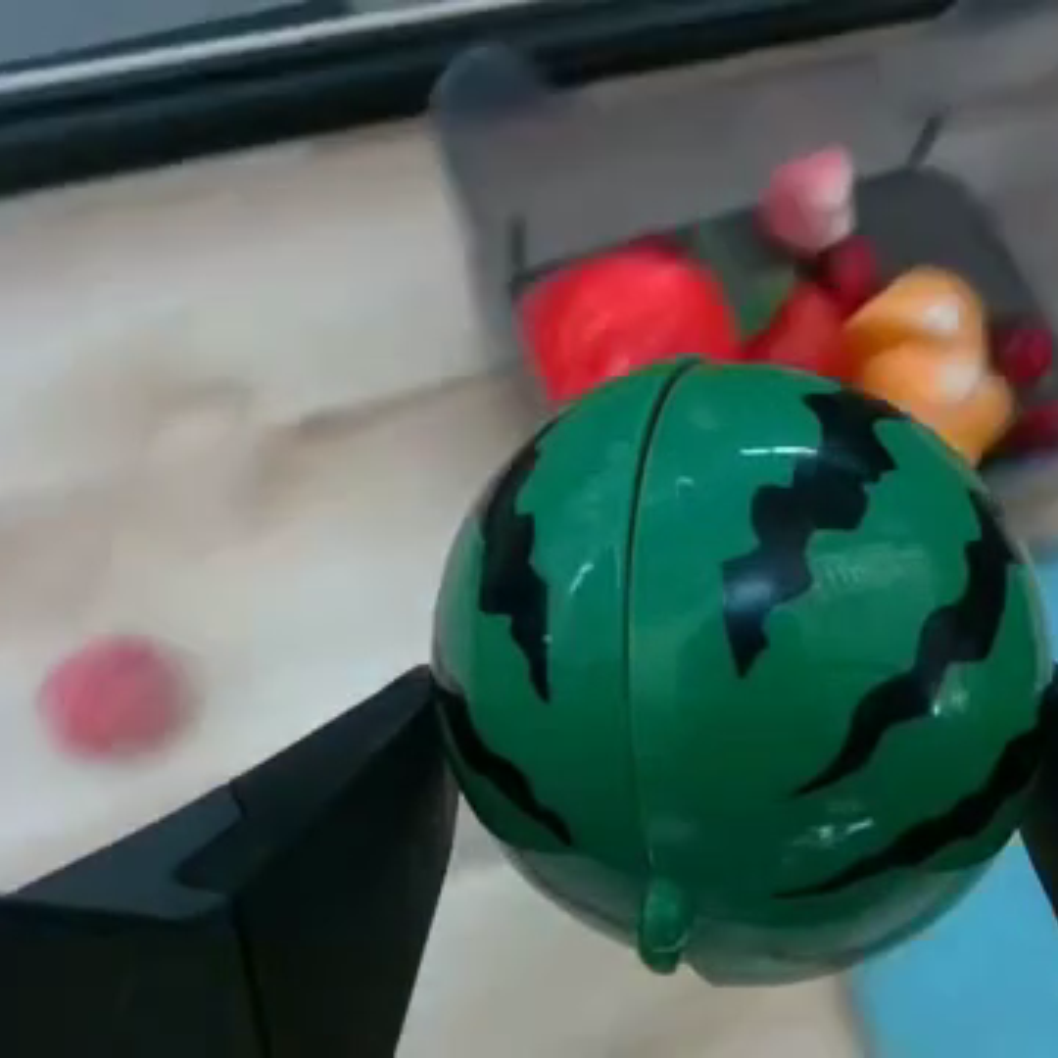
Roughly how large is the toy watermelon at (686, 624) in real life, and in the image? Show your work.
Real size: about 5.7 cm
Opposite edges: (494, 480), (992, 854)
Size in the image = sqrt((992 - 494)^2 + (854 - 480)^2) = 623 px
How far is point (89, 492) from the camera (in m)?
0.26
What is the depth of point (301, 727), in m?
0.24
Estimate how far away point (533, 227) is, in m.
0.28
